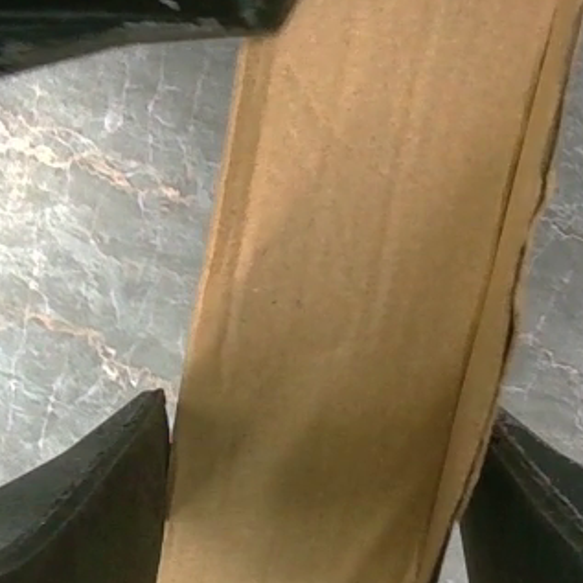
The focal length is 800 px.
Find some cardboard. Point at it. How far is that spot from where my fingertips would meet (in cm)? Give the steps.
Where the fingertips would meet: pixel (311, 406), depth ≈ 15.0 cm
Cardboard: pixel (390, 138), depth ≈ 12.7 cm
Forward = object depth - fingertip depth = 12.7 - 15.0 = -2.3 cm
Right of the fingertips ≈ 1.3 cm
Down from the fingertips ≈ -4.5 cm
Straight-line distance = √(forward² + right² + down²) = √((-2.3)² + 1.3² + (-4.5)²) = 5.2 cm
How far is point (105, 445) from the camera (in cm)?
11.4
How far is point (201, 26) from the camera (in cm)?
11.4
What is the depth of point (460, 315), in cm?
13.1
